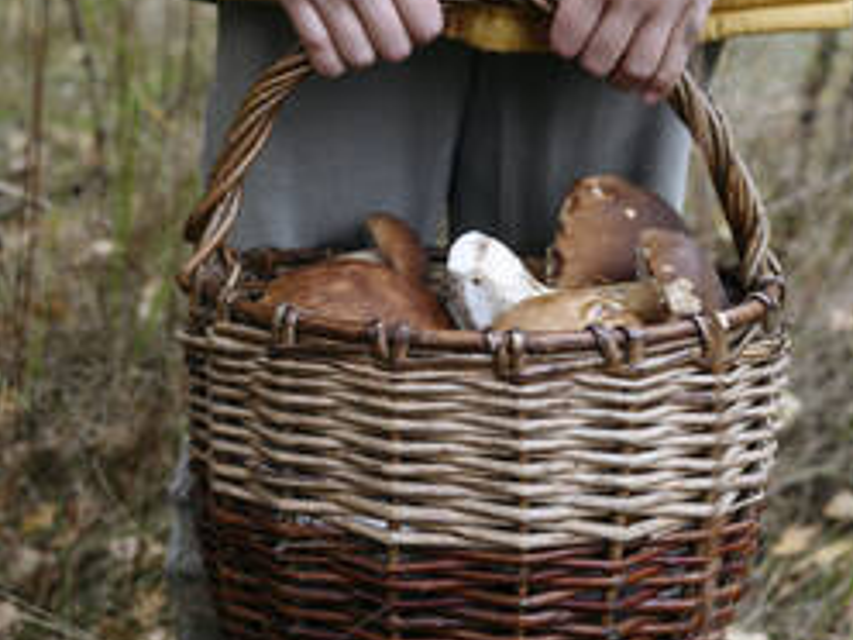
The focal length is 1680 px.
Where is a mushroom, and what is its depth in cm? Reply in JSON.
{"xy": [531, 301], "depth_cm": 88.9}
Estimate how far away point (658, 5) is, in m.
0.910
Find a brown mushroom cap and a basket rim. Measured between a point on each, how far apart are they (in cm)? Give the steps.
Brown mushroom cap: at (359, 294), depth ≈ 90.8 cm
Basket rim: at (476, 338), depth ≈ 82.4 cm
Gap in the image plane ≈ 6.5 cm
Depth gap = 90.8 − 82.4 = 8.4 cm
Total distance = √(gap in the image plane² + depth gap²) = √(6.5² + 8.4²) = 10.6 cm
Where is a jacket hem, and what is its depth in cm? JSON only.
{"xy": [510, 25], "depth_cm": 94.9}
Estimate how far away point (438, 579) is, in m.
0.863
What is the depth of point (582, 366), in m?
0.832
